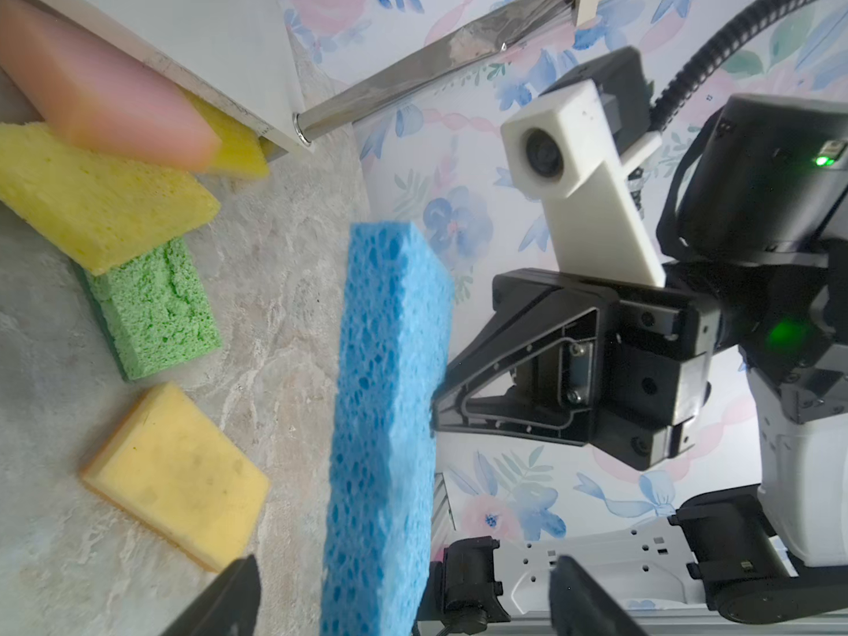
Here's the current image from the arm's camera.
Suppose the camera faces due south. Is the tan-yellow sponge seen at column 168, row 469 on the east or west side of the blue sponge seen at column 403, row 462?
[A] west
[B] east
B
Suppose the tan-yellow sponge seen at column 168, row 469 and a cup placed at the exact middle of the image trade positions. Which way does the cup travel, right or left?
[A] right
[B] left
B
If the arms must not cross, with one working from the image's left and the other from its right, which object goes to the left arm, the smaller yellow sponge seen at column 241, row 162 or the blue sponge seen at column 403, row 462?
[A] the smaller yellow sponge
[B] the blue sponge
A
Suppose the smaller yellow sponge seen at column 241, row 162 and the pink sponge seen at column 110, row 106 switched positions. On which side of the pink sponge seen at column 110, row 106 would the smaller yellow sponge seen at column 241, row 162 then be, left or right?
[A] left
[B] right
A
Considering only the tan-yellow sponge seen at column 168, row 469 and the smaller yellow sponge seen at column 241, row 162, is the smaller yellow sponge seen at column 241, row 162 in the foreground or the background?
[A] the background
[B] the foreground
A
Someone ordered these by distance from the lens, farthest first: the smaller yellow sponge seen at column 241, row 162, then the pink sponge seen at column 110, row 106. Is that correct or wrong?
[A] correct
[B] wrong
A
